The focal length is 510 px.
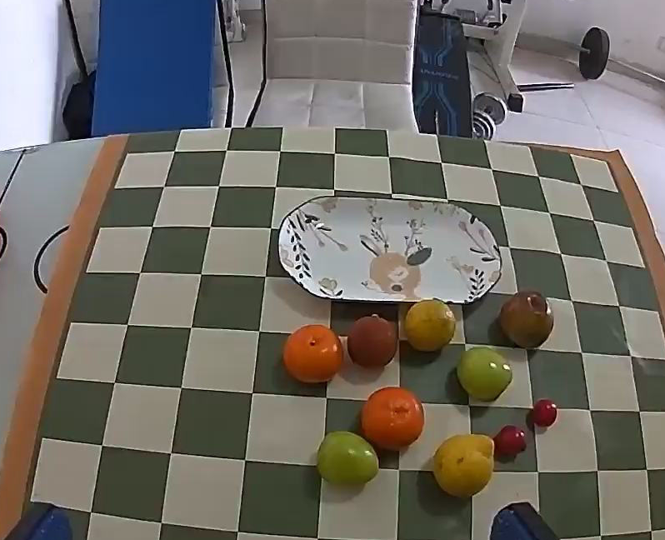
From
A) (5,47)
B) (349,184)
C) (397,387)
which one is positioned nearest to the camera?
(397,387)

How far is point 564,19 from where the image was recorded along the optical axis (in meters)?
2.226

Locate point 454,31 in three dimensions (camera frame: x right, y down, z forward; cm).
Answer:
(52.9, -102.5, 196.9)

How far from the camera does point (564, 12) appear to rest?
2197 millimetres

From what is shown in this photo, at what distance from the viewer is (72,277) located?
60.2 centimetres

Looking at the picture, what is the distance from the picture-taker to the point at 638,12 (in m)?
2.088

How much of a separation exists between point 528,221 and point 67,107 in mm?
1121

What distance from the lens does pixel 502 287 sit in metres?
0.626

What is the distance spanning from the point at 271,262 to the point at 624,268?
0.504 m

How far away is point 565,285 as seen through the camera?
25.04 inches

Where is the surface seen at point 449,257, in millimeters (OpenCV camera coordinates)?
(148, -19, 637)

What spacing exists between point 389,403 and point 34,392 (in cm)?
40.4

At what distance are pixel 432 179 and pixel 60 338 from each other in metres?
0.544

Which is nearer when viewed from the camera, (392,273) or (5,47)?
(392,273)

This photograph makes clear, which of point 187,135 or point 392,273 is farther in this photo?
point 187,135

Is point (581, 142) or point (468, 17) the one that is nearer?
point (581, 142)

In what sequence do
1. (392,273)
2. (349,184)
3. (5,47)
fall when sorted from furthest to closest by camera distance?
(5,47)
(349,184)
(392,273)

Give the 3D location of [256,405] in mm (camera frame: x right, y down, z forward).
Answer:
(-80, 142, 521)

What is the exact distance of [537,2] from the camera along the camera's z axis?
2.179 metres

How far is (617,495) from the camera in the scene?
0.479 meters

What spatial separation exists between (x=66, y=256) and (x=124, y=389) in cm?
22.5

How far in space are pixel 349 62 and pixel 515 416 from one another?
1.072 meters

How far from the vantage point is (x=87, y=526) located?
0.431 m
